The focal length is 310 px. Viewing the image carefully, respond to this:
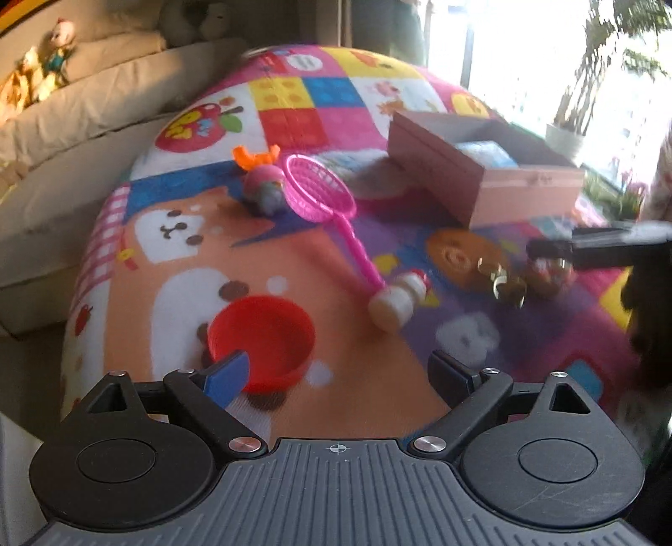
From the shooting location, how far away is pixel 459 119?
15.99 inches

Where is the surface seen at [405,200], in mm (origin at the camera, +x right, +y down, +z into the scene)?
(73, -82, 325)

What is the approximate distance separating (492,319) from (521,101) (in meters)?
2.579

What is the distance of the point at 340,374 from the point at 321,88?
506 millimetres

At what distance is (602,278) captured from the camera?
243mm

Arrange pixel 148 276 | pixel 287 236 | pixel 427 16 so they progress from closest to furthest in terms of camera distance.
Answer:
pixel 148 276 → pixel 287 236 → pixel 427 16

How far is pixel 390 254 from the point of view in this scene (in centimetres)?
25.8

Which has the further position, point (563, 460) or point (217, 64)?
point (217, 64)

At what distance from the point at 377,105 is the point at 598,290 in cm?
47.1

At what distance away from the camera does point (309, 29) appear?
810mm

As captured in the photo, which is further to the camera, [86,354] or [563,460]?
[86,354]

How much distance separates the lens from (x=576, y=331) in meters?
0.196

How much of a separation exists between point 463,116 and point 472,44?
8.642ft

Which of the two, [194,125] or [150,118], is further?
[150,118]

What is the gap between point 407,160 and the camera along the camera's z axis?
0.371m

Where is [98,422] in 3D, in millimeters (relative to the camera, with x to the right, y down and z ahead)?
(-60, 37, 56)

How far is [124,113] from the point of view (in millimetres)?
872

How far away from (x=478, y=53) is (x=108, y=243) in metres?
3.050

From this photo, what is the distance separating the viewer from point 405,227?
0.945ft

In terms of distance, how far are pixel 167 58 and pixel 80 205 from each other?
0.716 m

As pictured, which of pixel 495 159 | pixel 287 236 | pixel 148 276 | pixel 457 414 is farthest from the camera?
pixel 495 159

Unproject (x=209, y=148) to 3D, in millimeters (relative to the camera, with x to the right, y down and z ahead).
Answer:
(-175, -179, 383)

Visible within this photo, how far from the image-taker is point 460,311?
0.214 meters
